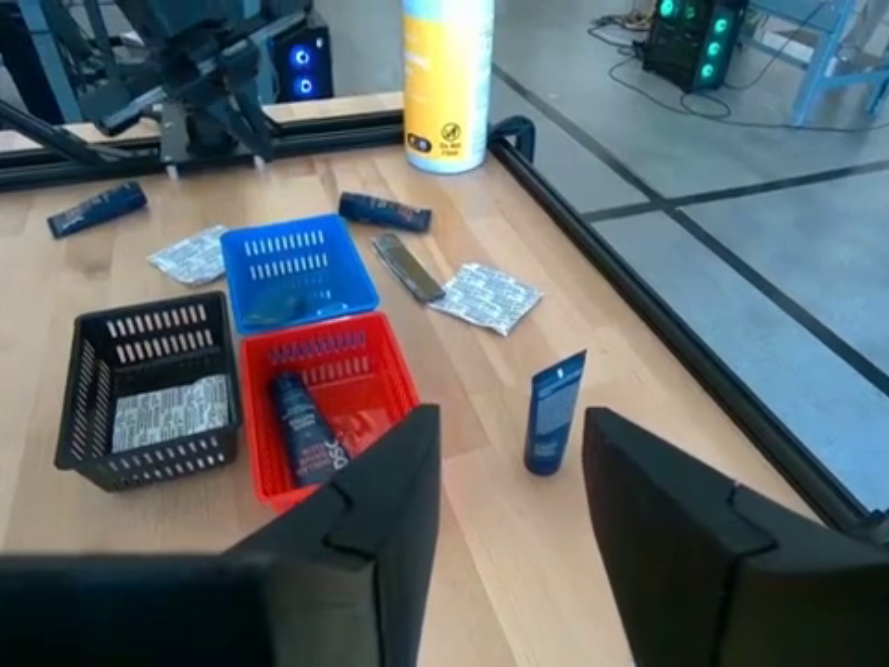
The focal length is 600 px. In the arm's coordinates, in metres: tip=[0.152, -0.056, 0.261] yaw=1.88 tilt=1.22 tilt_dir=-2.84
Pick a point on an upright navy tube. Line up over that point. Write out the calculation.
Upright navy tube: at (556, 412)
Spot straight below the gripper: below the image
Offset right in the image ~ 0.056 m
Offset up in the image ~ 0.201 m
Image right, in the arm's axes = (cos(yaw), sin(yaw)) = (cos(1.88), sin(1.88)) = (-0.304, 0.953)
Image up, in the arm's axes = (-sin(yaw), cos(yaw)) = (-0.953, -0.304)
Move = offset right * image right + offset up * image up = 0.056 * (-0.304, 0.953) + 0.201 * (-0.953, -0.304) = (-0.209, -0.008) m
New position = tip + move = (0.152, -0.056) + (-0.209, -0.008) = (-0.057, -0.064) m
Length of the move = sqrt((-0.209)**2 + (-0.008)**2) = 0.209 m
Already lined up (within 0.02 m)? 0.209 >= 0.02, so no
